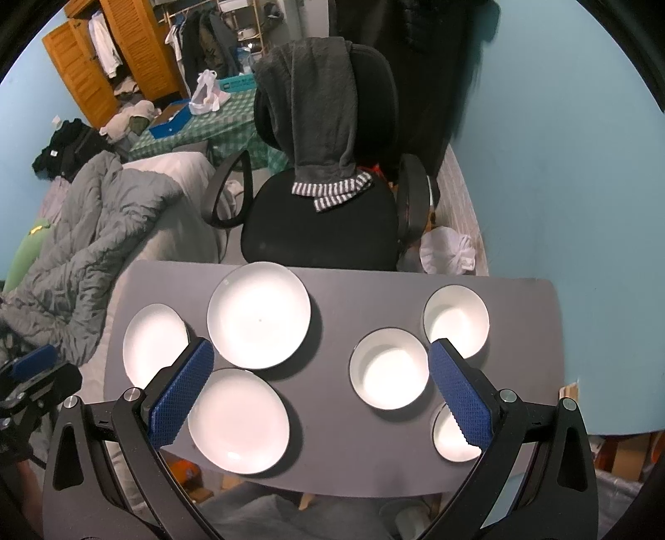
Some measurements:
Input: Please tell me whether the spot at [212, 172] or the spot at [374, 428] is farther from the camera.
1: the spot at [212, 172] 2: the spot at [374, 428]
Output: 1
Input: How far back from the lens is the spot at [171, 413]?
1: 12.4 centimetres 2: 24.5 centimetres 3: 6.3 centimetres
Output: 3
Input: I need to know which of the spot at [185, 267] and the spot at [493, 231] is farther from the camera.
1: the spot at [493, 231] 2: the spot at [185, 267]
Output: 1
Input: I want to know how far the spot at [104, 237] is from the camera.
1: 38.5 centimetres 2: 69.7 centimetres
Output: 2
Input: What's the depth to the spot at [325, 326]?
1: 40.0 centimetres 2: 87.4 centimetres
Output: 1
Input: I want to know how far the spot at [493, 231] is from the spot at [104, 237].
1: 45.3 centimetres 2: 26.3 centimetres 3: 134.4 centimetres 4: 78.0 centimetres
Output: 3
